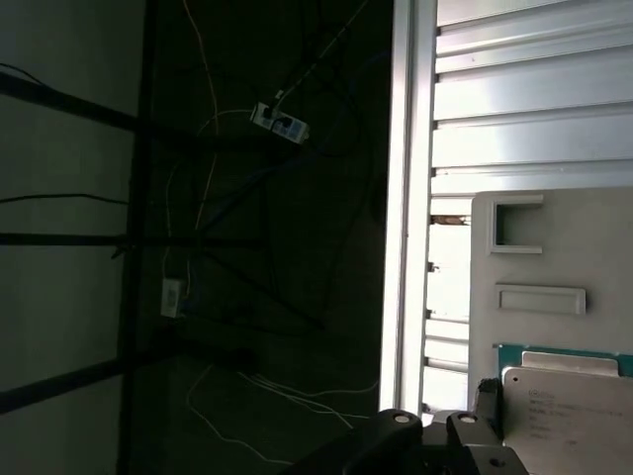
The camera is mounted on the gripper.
Query: Pixel [286, 283] or pixel [448, 279]: which one is nearer the camera?
Result: pixel [448, 279]
Query: Distance from pixel [300, 341] to pixel [90, 197], in m? Leave out the unit.
Result: 0.94
Query: More than 2 m between the camera and pixel [300, 341]?
Result: No
Query: i need the depth for pixel [194, 292]
(Unit: m) Leave out the unit.
Result: 1.37
Query: Let me know the depth of pixel [121, 399]. (Unit: m) Leave out the unit.
Result: 1.57
Query: For this image, determine the depth of pixel [90, 197]. (Unit: m) Leave out the unit.
Result: 1.43
Query: Less than 1.8 m from the camera: is that where pixel [42, 413] is?
Result: Yes
